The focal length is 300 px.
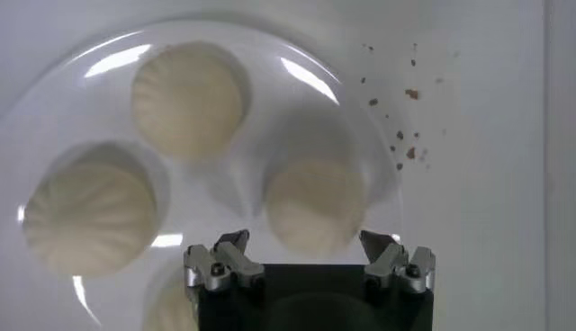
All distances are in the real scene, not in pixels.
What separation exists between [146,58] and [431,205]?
0.282 m

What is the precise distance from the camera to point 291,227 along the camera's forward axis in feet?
0.844

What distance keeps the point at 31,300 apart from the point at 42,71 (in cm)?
17.1

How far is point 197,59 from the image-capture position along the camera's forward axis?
22.9cm

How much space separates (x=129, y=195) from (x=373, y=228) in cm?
19.8

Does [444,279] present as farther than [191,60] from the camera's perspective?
Yes

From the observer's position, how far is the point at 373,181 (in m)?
0.261

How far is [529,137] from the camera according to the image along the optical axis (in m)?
0.316

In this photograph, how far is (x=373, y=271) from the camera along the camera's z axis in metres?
0.156

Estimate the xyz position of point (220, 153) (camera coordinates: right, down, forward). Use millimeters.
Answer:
(-58, -13, 247)

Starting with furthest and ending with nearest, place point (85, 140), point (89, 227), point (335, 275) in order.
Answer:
point (85, 140) > point (89, 227) > point (335, 275)

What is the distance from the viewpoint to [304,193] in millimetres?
258

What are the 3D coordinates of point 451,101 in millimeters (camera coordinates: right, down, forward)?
(160, -68, 297)

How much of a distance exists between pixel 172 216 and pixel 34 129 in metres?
0.111

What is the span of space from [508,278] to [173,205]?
1.123ft

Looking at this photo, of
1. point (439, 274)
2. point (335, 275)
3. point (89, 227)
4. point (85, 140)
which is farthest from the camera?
point (439, 274)

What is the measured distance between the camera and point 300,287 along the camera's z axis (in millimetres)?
147

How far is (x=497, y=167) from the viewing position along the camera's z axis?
0.308 metres

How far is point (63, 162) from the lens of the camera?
219mm

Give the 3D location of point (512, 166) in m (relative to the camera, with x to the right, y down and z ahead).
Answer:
(0.233, -0.002, 0.312)

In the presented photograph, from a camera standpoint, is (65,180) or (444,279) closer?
(65,180)

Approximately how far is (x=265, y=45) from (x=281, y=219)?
0.143 m
